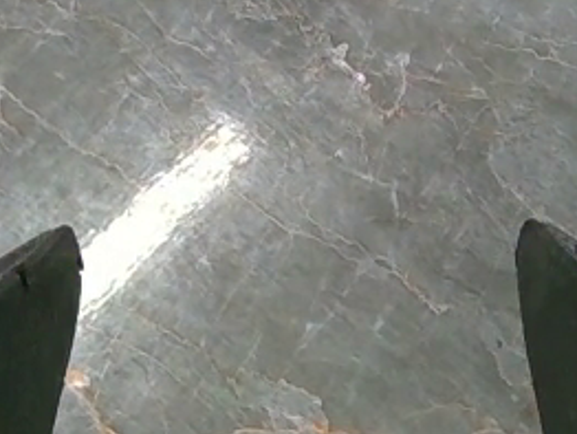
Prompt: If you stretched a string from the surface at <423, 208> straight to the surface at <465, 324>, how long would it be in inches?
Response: Best guess: 1.9 inches.

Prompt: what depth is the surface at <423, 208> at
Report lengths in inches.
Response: 13.6 inches, roughly.

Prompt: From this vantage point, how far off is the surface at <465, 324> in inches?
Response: That's 13.7 inches.

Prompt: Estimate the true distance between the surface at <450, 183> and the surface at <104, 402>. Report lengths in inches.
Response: approx 6.3 inches

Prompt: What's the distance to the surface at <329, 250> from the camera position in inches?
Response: It's roughly 13.6 inches from the lens.

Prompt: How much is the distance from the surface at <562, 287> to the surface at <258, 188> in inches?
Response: About 9.0 inches.

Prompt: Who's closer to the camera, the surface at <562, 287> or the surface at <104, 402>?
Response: Going with the surface at <562, 287>.

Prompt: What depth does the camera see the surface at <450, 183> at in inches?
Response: The camera is 13.6 inches from the surface at <450, 183>.

